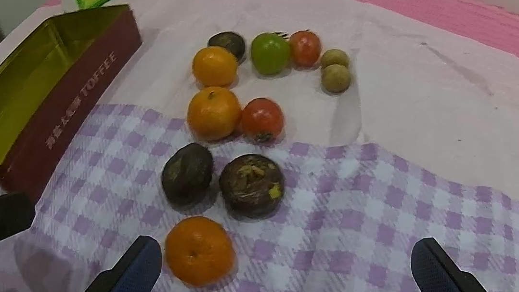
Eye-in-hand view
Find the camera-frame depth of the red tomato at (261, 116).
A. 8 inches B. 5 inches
A. 8 inches
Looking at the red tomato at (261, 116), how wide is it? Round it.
1 inch
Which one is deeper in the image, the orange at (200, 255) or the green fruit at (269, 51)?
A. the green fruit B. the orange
A. the green fruit
